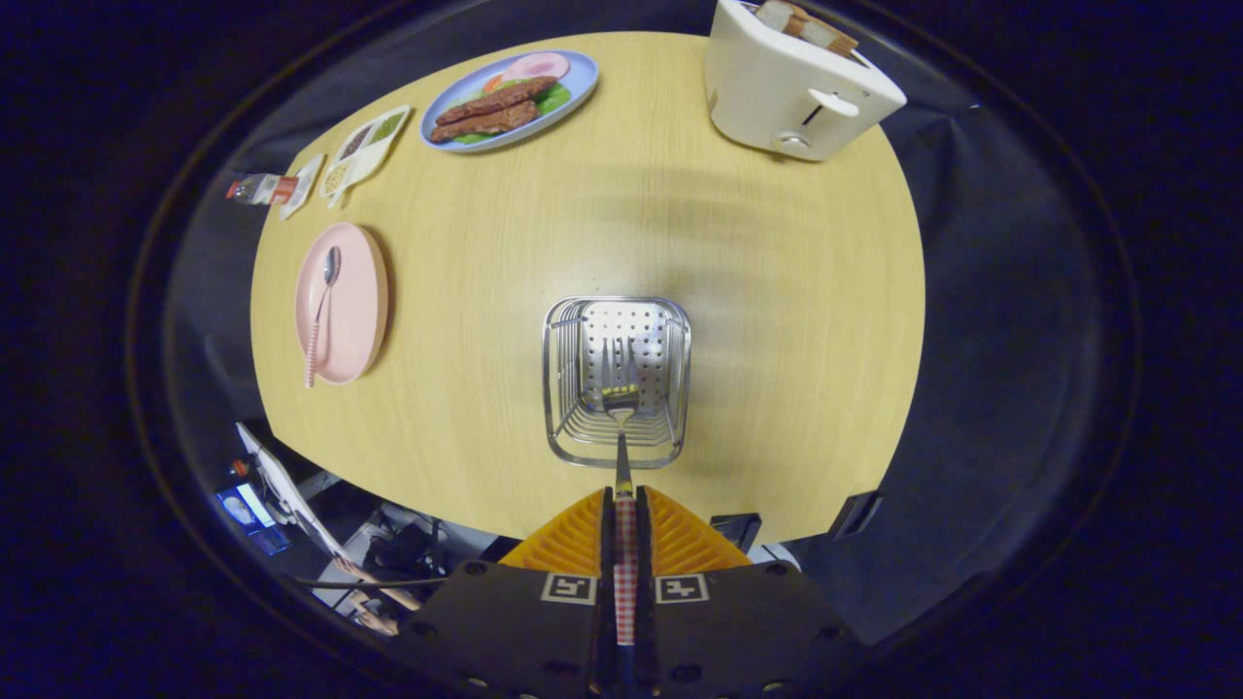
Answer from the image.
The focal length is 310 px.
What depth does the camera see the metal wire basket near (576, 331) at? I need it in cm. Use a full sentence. The photo places the metal wire basket near (576, 331) at a depth of 24.5 cm.
